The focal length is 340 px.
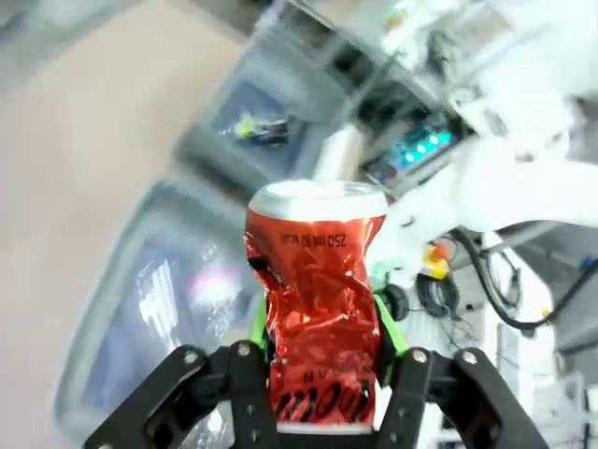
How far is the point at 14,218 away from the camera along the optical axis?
30.4 centimetres

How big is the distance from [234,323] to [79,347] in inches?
7.48

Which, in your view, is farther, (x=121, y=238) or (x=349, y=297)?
(x=121, y=238)

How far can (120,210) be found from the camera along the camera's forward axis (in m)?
0.381

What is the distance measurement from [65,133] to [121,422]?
0.427 m

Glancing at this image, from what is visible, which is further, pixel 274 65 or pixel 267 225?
pixel 274 65

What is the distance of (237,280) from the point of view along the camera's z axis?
16.83 inches

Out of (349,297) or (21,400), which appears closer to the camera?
(349,297)

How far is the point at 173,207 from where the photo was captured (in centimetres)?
39.0

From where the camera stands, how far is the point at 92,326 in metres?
0.324

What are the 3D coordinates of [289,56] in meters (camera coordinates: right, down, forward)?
(-0.004, -0.282, 0.497)

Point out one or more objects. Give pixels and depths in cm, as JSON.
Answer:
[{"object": "red can", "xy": [318, 300], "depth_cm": 11.7}]

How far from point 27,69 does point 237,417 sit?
0.527 metres

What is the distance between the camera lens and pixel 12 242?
299 millimetres

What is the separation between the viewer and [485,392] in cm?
8.1

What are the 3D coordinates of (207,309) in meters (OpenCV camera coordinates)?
(-0.101, 0.093, 0.395)

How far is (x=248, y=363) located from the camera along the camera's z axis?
10.1cm

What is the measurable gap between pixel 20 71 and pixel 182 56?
0.274 metres
